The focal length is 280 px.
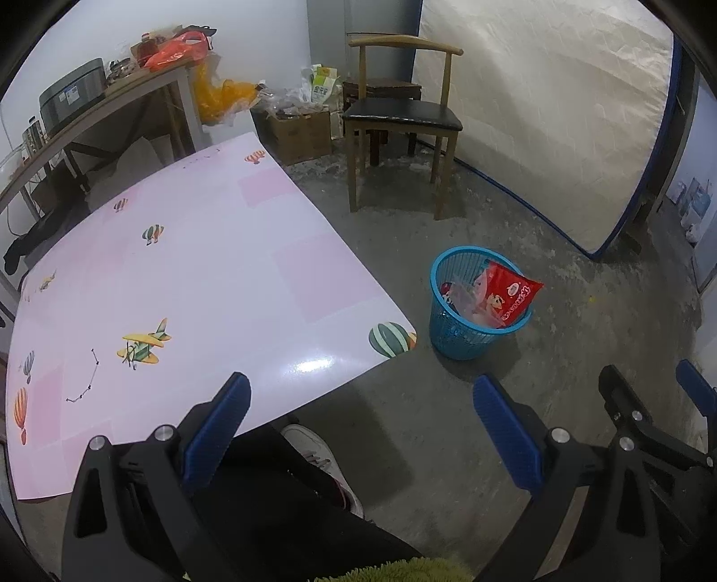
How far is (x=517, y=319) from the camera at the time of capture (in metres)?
0.53

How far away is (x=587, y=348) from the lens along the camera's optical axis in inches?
26.27

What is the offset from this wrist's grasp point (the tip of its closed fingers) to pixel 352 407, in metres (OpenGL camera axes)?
(-0.013, -0.211, -0.478)

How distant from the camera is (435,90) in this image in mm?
1222

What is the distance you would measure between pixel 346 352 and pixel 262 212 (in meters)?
0.20

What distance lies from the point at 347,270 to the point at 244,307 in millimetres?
93

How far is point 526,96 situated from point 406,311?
1.14 m

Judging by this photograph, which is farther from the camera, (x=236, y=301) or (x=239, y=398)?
(x=236, y=301)

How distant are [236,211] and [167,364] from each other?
20.2 centimetres

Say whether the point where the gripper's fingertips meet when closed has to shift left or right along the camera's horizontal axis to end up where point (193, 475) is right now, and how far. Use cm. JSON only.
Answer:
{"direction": "left", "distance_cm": 4.6}

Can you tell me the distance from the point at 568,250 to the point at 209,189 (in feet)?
4.29

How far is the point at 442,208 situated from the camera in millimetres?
991

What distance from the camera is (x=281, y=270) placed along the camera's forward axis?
0.780ft

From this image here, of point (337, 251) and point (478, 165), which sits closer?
point (337, 251)

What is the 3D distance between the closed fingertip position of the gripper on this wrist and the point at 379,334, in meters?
0.07

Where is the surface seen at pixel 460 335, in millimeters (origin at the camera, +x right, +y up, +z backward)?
(216, -70, -552)

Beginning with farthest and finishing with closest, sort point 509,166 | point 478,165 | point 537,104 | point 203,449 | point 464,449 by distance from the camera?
1. point 478,165
2. point 509,166
3. point 537,104
4. point 464,449
5. point 203,449

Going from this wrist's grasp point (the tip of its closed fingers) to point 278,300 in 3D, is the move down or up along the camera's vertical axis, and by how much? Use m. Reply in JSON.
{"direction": "up", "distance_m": 0.036}

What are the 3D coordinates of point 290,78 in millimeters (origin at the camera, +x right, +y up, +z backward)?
(-522, 1724, -1552)

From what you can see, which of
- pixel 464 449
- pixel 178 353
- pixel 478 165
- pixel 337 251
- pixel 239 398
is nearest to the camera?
pixel 239 398

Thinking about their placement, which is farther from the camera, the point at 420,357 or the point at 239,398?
the point at 420,357

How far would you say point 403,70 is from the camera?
1294mm

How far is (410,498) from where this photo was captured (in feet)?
1.57

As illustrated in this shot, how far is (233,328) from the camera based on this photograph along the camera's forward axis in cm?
20.0

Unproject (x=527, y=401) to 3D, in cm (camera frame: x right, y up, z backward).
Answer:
(44.1, -26.1, -58.9)

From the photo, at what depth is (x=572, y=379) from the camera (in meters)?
0.61

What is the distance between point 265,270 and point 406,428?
0.50 metres
